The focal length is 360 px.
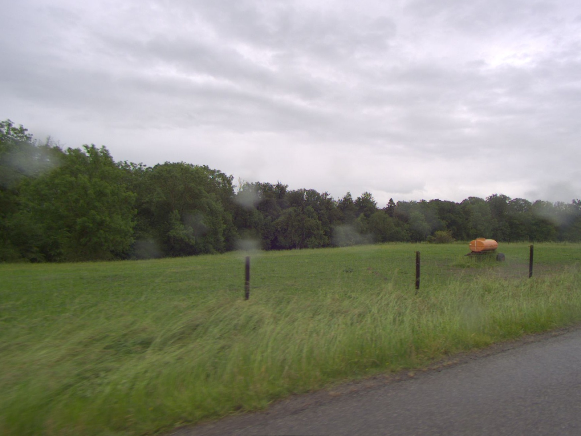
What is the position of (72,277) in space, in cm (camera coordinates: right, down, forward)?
(-912, 238, 1493)

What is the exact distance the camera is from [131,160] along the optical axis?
7094 cm

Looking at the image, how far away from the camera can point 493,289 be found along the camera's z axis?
28.0 ft

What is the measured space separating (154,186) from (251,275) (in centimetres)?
6813

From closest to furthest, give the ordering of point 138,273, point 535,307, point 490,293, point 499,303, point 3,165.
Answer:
point 535,307 → point 499,303 → point 490,293 → point 138,273 → point 3,165

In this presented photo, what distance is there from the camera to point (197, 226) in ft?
244

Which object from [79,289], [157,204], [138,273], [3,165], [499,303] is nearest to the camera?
[499,303]

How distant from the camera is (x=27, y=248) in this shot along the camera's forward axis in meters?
50.6

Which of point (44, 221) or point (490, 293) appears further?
point (44, 221)

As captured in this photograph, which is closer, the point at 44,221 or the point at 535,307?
the point at 535,307

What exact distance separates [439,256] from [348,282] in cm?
1574

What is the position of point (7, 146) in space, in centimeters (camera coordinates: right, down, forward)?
(-3497, -845, 4437)

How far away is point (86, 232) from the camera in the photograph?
3714 cm

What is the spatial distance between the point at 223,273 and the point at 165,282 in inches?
113

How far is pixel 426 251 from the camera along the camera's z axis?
28404mm

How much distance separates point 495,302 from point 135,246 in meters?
73.3

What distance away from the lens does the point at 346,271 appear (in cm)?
1584

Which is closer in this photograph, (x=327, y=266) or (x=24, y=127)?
(x=327, y=266)

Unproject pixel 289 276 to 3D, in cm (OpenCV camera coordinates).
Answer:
(-2, 228, 1442)

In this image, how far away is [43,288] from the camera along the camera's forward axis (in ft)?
38.6

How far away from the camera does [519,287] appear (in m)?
9.18

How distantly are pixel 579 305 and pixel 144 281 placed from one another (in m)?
12.7

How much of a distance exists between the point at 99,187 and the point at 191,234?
89.9ft
